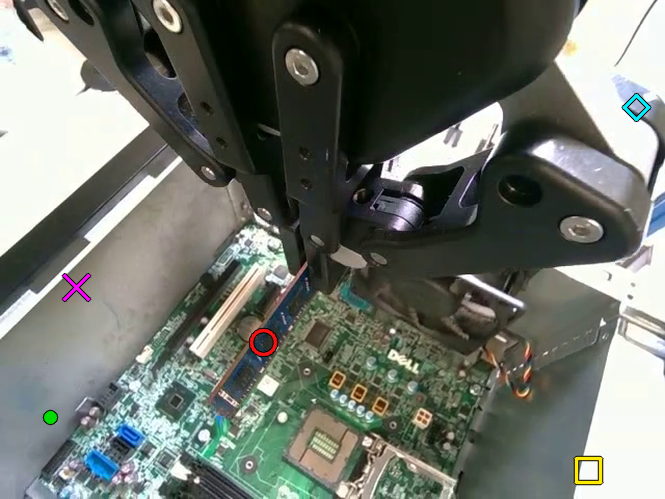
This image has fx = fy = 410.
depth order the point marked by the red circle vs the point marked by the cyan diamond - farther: The point marked by the red circle
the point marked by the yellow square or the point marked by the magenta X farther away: The point marked by the magenta X
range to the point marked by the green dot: 26.6 centimeters
